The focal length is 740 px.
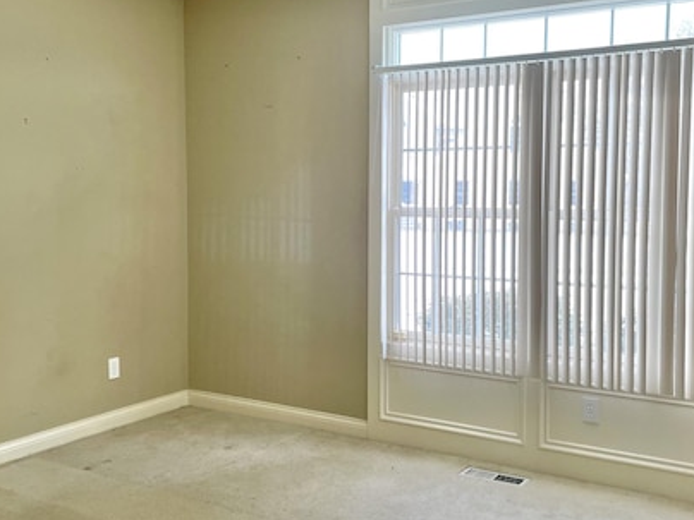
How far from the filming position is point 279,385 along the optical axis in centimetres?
451

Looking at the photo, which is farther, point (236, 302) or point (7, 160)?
point (236, 302)

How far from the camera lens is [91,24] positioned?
4119 millimetres

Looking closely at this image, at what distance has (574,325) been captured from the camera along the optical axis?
3.49 metres

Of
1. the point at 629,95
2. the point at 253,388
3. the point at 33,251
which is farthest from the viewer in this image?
the point at 253,388

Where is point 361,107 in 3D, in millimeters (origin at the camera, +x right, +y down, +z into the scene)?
(81, -846, 4097)

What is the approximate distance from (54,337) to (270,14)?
2214mm

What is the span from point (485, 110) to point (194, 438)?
7.78ft

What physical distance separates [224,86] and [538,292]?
2.32 meters

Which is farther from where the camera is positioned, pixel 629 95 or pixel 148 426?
pixel 148 426

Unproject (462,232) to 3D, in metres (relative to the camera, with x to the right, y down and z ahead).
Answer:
(0.58, -0.14, 3.74)

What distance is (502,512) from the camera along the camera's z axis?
3.20 metres

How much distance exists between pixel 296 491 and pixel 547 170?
1897mm

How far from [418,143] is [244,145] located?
3.97 feet

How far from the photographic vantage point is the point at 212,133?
466cm

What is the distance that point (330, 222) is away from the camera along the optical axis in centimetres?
426

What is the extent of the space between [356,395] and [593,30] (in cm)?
228

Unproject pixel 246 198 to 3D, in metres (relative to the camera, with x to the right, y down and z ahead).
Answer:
(-0.62, -0.38, 4.56)

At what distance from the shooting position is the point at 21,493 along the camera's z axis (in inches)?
133

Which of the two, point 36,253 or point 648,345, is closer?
point 648,345

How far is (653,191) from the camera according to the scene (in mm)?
3244

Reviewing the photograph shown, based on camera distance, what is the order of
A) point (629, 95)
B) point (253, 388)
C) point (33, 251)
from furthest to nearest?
point (253, 388) → point (33, 251) → point (629, 95)

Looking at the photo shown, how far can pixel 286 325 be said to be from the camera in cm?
447
